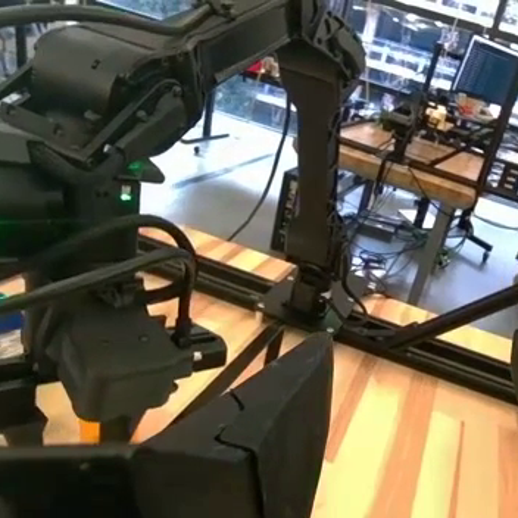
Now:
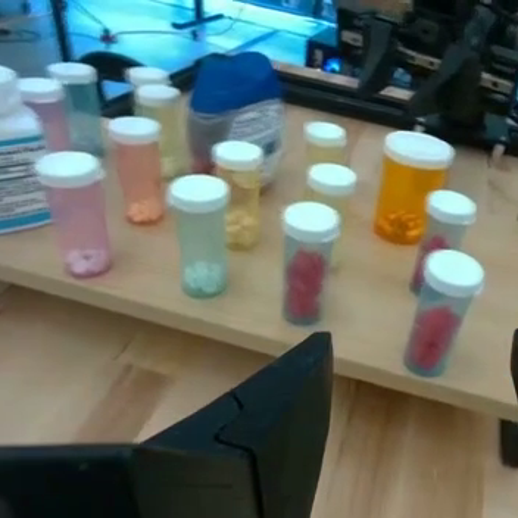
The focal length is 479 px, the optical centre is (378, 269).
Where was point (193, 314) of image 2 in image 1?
out of view
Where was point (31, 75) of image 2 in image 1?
hidden
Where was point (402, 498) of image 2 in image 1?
out of view
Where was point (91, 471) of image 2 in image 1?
on the gripper
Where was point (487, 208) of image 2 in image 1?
hidden
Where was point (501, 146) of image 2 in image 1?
[329, 336]
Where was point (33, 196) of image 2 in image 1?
out of view
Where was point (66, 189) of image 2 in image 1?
out of view
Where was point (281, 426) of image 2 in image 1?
on the gripper
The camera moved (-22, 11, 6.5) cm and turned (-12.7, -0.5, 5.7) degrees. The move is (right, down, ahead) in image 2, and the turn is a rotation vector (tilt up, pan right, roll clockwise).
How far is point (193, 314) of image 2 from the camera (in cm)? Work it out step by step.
Match in image 1: out of view, so can't triangulate
Estimated depth ≈ 24.6 cm
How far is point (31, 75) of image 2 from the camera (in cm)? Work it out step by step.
Match in image 1: hidden, so can't triangulate
Estimated depth ≈ 266.8 cm
